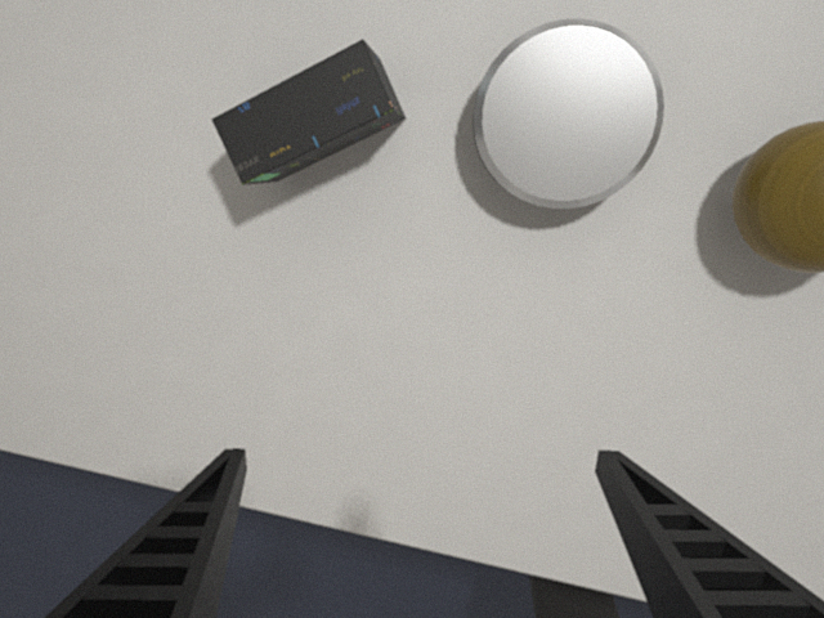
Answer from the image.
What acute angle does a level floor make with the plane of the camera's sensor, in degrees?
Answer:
approx. 13 degrees
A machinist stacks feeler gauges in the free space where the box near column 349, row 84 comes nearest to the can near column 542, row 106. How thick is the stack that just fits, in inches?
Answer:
approx. 1.4 inches
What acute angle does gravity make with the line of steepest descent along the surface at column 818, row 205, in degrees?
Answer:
approx. 67 degrees
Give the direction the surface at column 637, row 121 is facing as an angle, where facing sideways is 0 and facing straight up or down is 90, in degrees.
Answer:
approx. 90 degrees
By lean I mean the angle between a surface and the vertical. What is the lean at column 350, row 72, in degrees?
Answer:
approx. 90 degrees
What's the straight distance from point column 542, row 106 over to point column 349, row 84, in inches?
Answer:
approx. 3.5 inches
